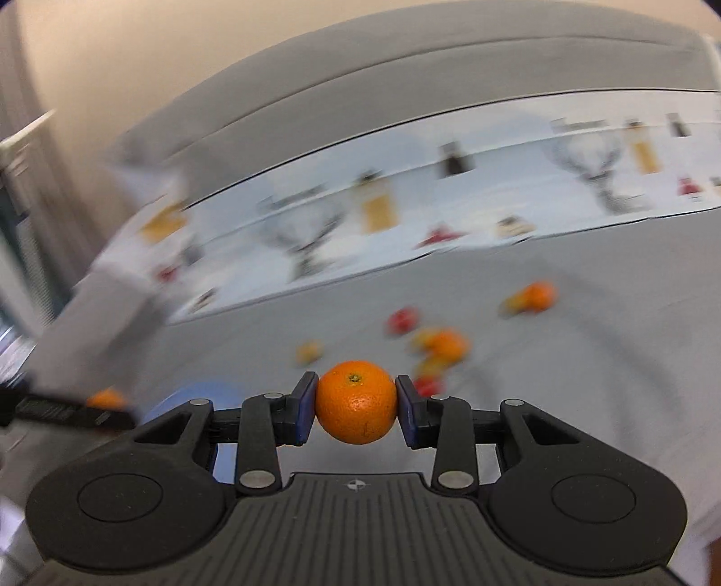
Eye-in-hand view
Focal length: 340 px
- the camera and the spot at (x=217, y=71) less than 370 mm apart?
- nope
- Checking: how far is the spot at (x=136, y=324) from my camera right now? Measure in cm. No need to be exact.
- 51 cm
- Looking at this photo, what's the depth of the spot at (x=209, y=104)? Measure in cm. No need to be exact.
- 56 cm
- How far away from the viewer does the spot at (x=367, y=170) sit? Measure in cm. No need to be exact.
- 60 cm
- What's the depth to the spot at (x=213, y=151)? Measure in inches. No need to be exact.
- 24 in
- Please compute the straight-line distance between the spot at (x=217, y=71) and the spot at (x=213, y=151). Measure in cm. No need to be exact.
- 25 cm
